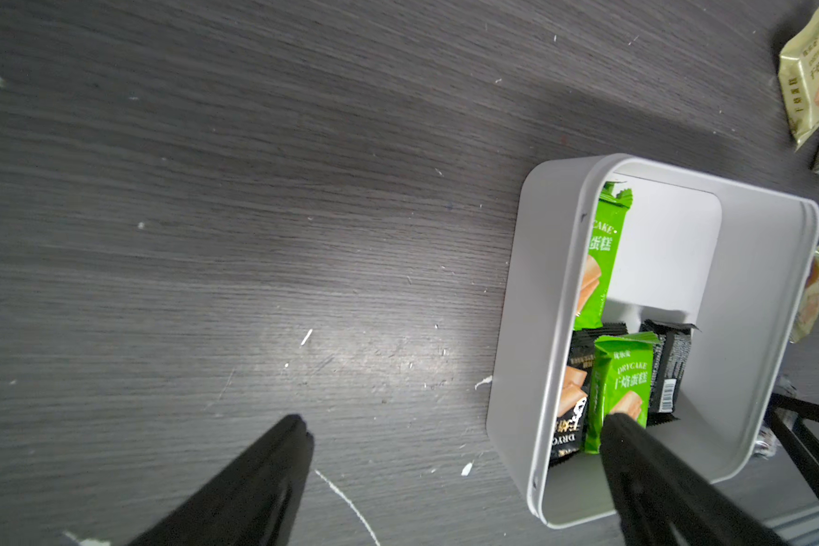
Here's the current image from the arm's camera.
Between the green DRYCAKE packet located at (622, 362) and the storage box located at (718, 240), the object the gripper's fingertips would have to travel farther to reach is the storage box.
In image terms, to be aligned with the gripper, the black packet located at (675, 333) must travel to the left.
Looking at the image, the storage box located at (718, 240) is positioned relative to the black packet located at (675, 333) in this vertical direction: up.
